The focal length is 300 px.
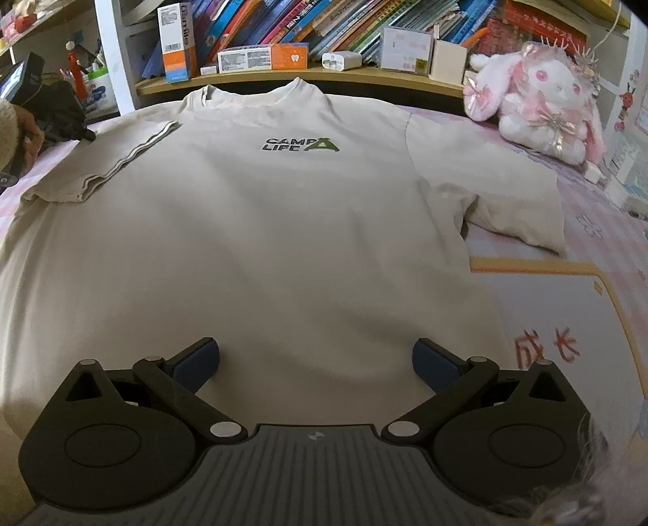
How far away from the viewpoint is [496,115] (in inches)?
13.46

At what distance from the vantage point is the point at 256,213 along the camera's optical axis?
212 mm

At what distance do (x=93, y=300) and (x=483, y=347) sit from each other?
247 mm

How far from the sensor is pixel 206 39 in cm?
39.6

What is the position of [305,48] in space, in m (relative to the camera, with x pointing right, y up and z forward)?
(-0.013, 0.344, 0.377)

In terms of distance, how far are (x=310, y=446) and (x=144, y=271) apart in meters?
0.175

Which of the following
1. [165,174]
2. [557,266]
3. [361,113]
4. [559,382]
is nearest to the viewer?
[559,382]

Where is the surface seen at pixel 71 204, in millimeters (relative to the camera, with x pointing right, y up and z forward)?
(-260, 71, 242)

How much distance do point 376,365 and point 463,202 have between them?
158 millimetres

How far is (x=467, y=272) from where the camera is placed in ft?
0.565

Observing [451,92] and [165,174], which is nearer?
[165,174]

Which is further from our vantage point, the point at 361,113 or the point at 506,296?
the point at 361,113

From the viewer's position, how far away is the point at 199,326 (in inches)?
6.16

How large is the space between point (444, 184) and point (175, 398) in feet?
0.842

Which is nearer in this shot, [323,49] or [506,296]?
[506,296]

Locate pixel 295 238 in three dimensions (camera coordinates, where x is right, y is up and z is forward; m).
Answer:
(-0.012, 0.020, 0.195)

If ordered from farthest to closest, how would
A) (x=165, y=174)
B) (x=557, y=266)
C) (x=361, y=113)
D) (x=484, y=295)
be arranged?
(x=361, y=113) > (x=165, y=174) > (x=557, y=266) > (x=484, y=295)

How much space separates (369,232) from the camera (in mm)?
200

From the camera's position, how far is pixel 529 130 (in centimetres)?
30.6

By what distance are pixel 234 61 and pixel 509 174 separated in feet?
1.407

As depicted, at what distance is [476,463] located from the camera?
0.042 meters

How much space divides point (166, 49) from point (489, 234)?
1.708 ft

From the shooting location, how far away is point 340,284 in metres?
0.171
